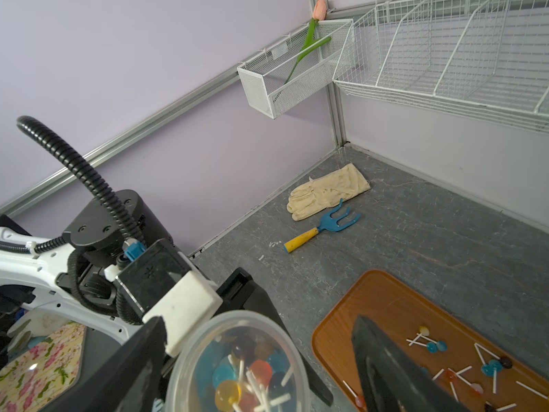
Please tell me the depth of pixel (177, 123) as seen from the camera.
23.3 in or so.
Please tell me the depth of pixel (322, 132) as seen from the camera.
33.6 in or so.
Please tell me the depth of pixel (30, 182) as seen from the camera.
19.1 in or so.
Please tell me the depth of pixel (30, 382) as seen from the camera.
23.8 in or so.
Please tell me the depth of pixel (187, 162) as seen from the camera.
25.4 in or so.
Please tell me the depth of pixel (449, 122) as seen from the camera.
21.8 in or so.
